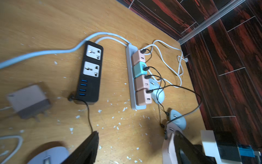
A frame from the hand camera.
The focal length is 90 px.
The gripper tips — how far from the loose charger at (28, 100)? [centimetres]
19.8

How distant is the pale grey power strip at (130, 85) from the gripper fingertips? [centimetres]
22.5

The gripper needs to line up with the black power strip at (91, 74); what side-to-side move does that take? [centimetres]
10.8 to the left

